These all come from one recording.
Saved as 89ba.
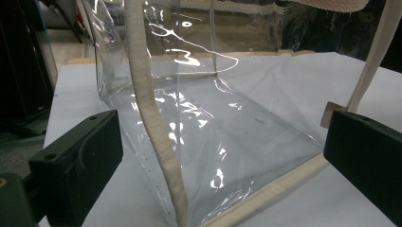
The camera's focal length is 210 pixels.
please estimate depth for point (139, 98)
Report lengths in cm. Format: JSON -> {"result_cm": 10.9}
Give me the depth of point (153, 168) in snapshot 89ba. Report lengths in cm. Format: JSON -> {"result_cm": 19.4}
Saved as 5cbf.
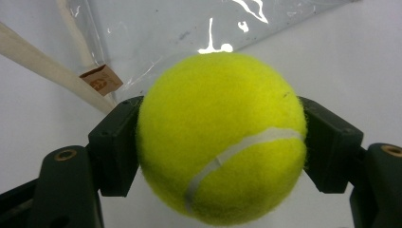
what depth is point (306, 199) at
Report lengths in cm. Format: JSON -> {"result_cm": 16.2}
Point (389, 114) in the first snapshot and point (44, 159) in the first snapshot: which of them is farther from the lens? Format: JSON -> {"result": "point (389, 114) in the first snapshot"}
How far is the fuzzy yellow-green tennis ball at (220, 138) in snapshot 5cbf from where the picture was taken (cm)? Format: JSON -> {"result_cm": 6.5}
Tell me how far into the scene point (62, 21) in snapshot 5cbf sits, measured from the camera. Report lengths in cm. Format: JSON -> {"result_cm": 20.0}
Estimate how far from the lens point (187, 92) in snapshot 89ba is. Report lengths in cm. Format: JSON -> {"result_cm": 32.7}
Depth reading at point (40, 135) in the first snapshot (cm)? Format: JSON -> {"result_cm": 111.4}
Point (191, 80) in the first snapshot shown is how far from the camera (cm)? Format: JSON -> {"result_cm": 36.4}
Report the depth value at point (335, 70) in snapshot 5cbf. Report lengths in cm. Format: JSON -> {"result_cm": 17.7}
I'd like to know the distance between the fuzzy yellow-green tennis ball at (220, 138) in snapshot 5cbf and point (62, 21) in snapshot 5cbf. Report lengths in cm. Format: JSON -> {"result_cm": 21.9}
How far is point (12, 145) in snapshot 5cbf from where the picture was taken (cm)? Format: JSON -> {"result_cm": 18.4}
